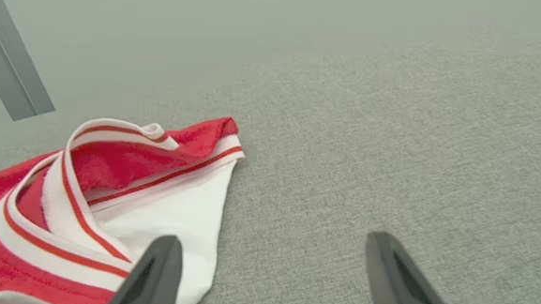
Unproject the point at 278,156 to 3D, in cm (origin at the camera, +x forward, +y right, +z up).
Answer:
(29.9, 0.5, -0.3)

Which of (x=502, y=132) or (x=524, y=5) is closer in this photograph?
(x=502, y=132)

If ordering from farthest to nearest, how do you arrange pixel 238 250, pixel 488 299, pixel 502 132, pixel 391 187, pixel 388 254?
pixel 502 132 > pixel 391 187 > pixel 238 250 > pixel 488 299 > pixel 388 254

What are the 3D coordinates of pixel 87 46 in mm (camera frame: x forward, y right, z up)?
(725, -282, 161)

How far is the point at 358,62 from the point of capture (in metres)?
0.415

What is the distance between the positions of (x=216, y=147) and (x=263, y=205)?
0.179 feet

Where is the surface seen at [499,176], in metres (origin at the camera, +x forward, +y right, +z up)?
(0.254, 0.124, -0.014)

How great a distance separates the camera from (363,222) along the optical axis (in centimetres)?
23.7

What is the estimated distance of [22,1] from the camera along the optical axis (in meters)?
0.677

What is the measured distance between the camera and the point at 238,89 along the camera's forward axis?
1.312 ft

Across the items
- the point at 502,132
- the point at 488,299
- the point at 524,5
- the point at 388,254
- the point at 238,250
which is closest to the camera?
the point at 388,254

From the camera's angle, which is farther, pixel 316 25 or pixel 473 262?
pixel 316 25

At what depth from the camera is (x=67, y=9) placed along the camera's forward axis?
69.5 centimetres

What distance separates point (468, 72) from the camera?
369 mm

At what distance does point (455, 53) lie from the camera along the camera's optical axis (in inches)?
16.08

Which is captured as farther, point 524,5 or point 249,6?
point 524,5

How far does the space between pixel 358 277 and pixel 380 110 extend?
15.5cm

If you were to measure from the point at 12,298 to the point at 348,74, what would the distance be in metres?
0.315

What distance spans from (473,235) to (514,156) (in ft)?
0.242

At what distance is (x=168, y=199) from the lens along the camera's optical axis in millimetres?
259

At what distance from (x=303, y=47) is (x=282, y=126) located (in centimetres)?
49.1

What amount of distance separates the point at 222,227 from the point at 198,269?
0.112ft

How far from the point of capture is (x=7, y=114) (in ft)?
2.446
